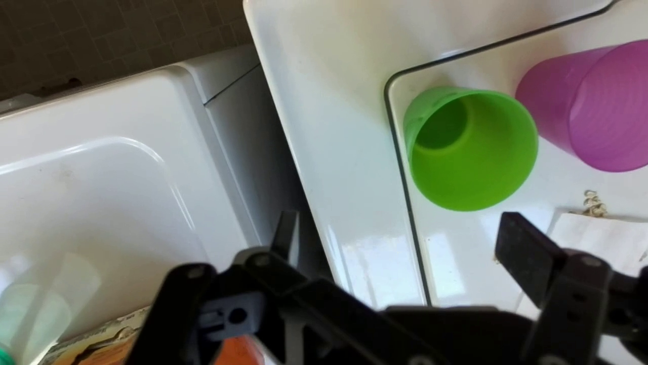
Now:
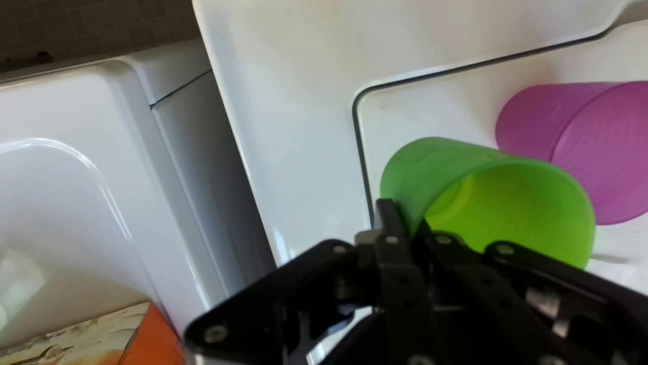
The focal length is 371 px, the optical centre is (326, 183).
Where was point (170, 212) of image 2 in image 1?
[226, 196]
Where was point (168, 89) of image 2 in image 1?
[215, 90]
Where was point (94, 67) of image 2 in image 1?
[159, 71]
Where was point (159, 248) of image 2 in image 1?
[216, 230]
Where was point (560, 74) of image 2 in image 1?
[569, 46]
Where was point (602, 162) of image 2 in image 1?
[615, 121]
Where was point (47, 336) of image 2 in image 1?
[118, 320]
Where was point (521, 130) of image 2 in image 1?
[539, 96]
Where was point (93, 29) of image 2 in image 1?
[117, 54]
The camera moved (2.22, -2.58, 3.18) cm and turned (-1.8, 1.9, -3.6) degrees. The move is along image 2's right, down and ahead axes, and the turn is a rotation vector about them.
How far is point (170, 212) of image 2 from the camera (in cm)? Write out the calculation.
Match in image 1: (226, 196)
Lens distortion: small
Without the rotation = (226, 196) rotated by (1.8, -1.9, 3.6) degrees = (212, 178)
Parallax in x = 212 - 170 = 42 px
Pixels from centre = 212 - 326 = -114 px
Depth = (focal length * move right - pixels from centre * move ahead) / parallax = (371 * 2.22 - (-114) * 3.18) / 42 = (823.62 - (-362.52)) / 42 = 1186.14 / 42 = 28.2 cm
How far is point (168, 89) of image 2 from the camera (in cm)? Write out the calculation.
Match in image 1: (215, 90)
Lens distortion: small
Without the rotation = (215, 90) rotated by (1.8, -1.9, 3.6) degrees = (207, 69)
Parallax in x = 207 - 168 = 39 px
Pixels from centre = 207 - 326 = -119 px
Depth = (focal length * move right - pixels from centre * move ahead) / parallax = (371 * 2.22 - (-119) * 3.18) / 39 = (823.62 - (-378.42)) / 39 = 1202.04 / 39 = 30.8 cm
